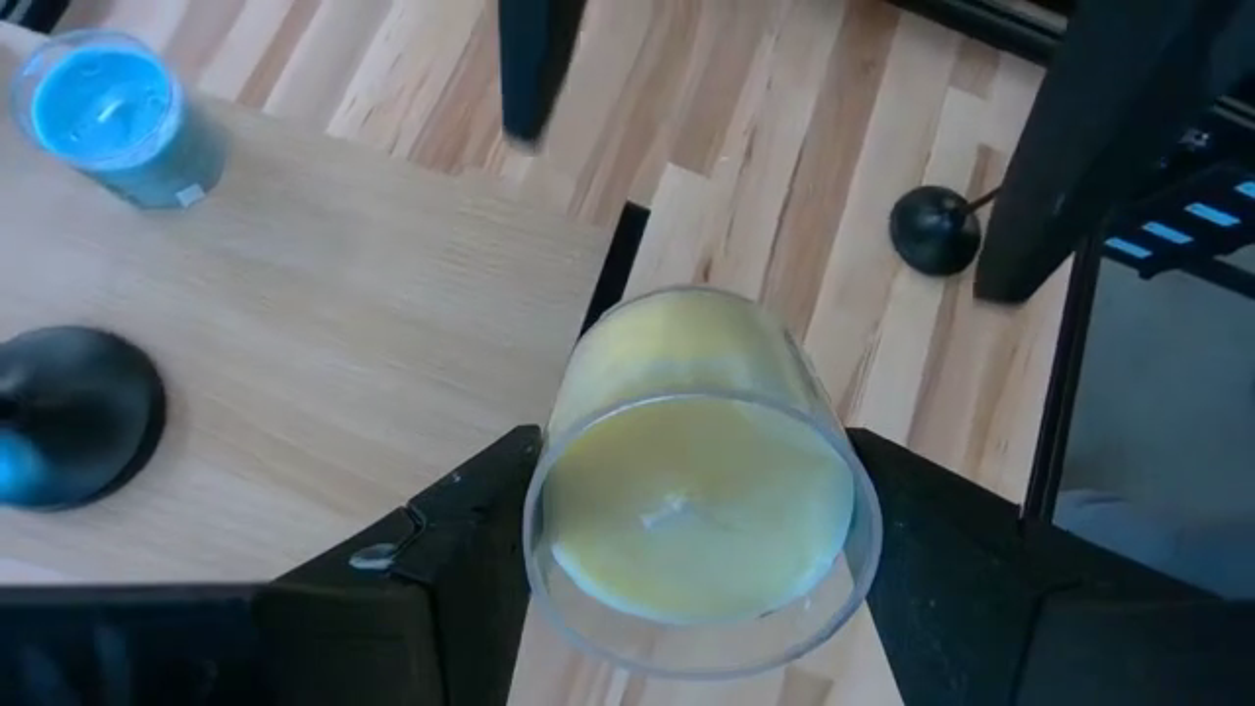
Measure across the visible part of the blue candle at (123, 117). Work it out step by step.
Physical span ≈ 4.9 cm
Edge pixels: (89, 174), (159, 61)
Span in the image = √((159 − 89)² + (174 − 61)²) = 133 px
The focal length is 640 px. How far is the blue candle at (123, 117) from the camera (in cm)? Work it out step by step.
Distance from the camera = focal length × physical span ÷ span in the image = 640 × 4.9 ÷ 133 = 23.6 cm
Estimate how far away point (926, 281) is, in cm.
46.1
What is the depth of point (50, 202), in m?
0.254
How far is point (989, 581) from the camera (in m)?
0.065
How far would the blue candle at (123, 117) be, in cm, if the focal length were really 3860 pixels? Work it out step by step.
Distance from the camera = focal length × physical span ÷ span in the image = 3860 × 4.9 ÷ 133 = 142.2 cm
